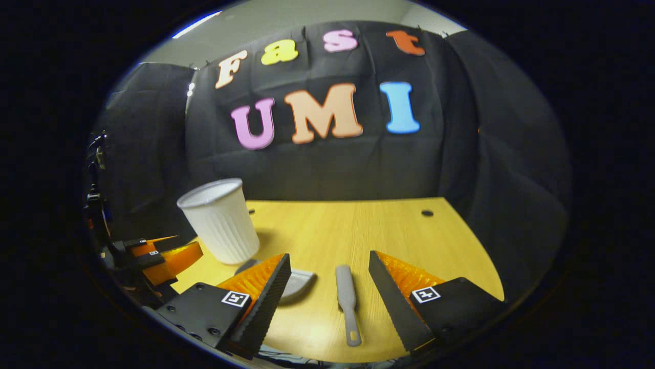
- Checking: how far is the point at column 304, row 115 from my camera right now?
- 60.4 centimetres
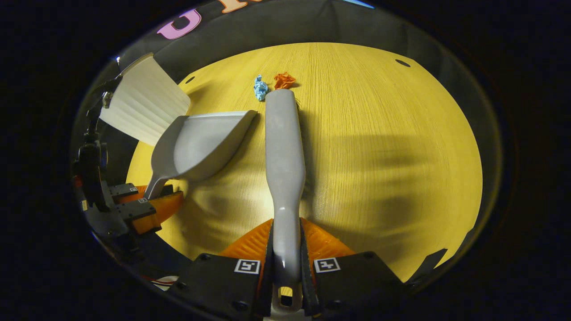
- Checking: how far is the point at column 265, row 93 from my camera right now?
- 20.6 centimetres
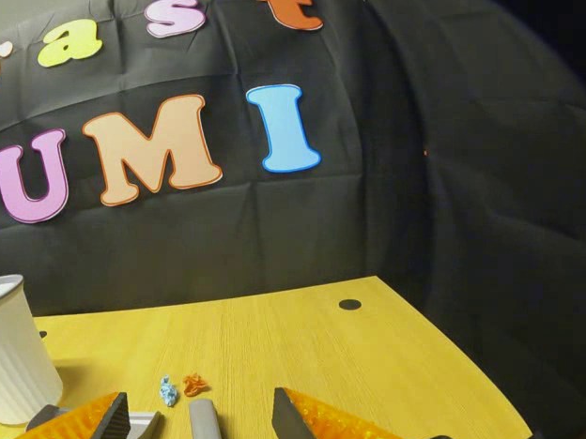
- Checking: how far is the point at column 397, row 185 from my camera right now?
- 79.5 centimetres
